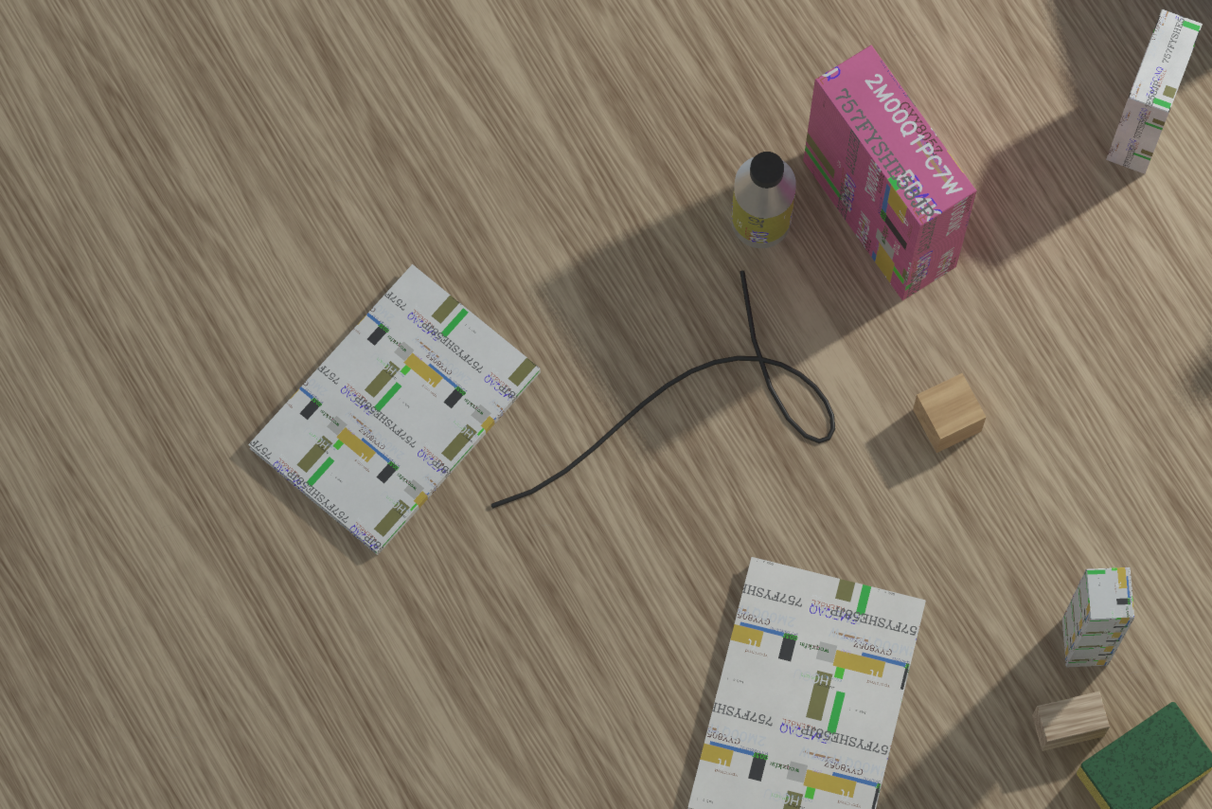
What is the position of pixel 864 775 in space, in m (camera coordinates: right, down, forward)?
(0.227, 0.324, 3.433)

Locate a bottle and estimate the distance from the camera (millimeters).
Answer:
(763, 200), 3483 millimeters

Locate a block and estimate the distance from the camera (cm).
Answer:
(949, 412), 349.5 cm

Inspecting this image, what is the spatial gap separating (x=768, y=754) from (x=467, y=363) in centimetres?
44.8

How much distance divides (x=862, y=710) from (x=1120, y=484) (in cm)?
31.7

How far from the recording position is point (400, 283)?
140.32 inches

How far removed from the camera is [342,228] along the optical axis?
11.787 ft

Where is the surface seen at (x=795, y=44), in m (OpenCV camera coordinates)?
(0.176, -0.334, 3.645)

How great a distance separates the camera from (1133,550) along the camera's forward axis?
3507 millimetres

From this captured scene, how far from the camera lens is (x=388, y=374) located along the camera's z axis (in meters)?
3.54

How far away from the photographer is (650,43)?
364.5 cm

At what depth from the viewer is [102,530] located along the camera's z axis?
3.51m

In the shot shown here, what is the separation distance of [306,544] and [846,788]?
0.53 metres

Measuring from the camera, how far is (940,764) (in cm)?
345.1

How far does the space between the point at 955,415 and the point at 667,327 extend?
0.28 meters

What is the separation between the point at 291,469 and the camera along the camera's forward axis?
11.529ft
